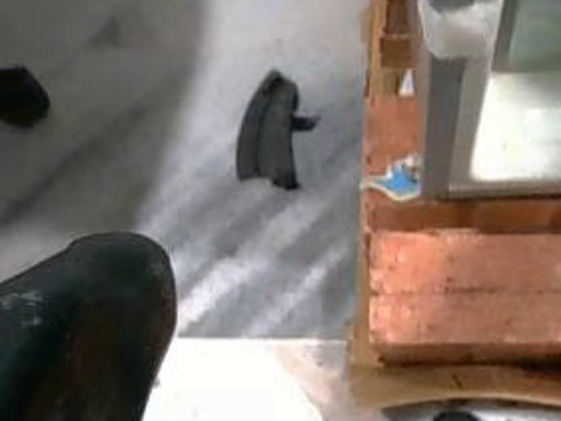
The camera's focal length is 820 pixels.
<question>At what distance from the camera does the spot at pixel column 78, row 128 appear? Reply in plain English.</question>
<answer>The spot at pixel column 78, row 128 is at a depth of 85.0 cm.</answer>
<question>Between the spot at pixel column 362, row 46 and the spot at pixel column 528, row 268, what's closest to the camera? Reply in plain English.</question>
<answer>Between the spot at pixel column 362, row 46 and the spot at pixel column 528, row 268, the one more in the foreground is the spot at pixel column 528, row 268.</answer>
<question>how far away is the spot at pixel column 34, row 316 from the camera in this shot
Reply in plain English.</question>
<answer>The spot at pixel column 34, row 316 is at a depth of 7.3 cm.</answer>
<question>Where along the depth axis is the spot at pixel column 198, row 154, counting from the camera? Reply in plain English.</question>
<answer>The photo places the spot at pixel column 198, row 154 at a depth of 81.6 cm.</answer>
